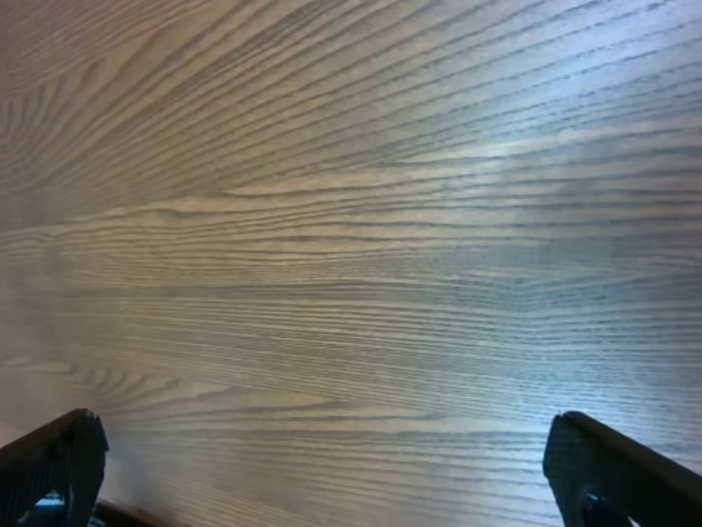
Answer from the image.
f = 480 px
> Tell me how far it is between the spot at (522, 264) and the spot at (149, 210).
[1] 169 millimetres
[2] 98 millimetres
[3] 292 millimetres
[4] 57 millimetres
3
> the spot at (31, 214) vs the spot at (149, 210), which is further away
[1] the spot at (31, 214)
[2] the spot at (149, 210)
1
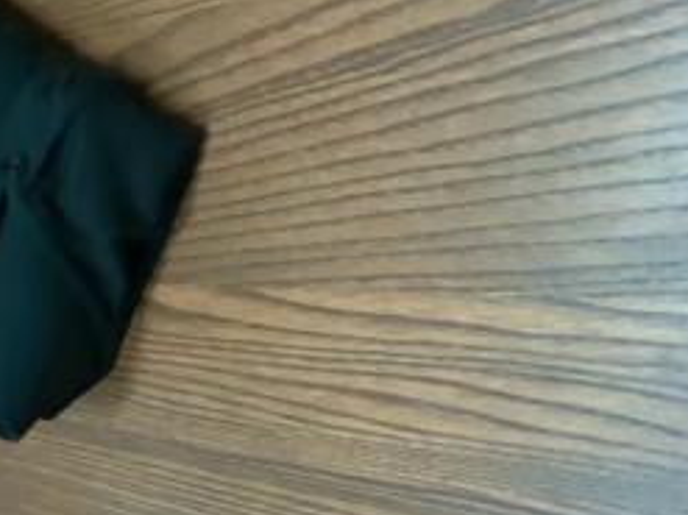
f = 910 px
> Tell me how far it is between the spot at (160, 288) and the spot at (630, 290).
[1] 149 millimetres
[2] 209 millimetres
2
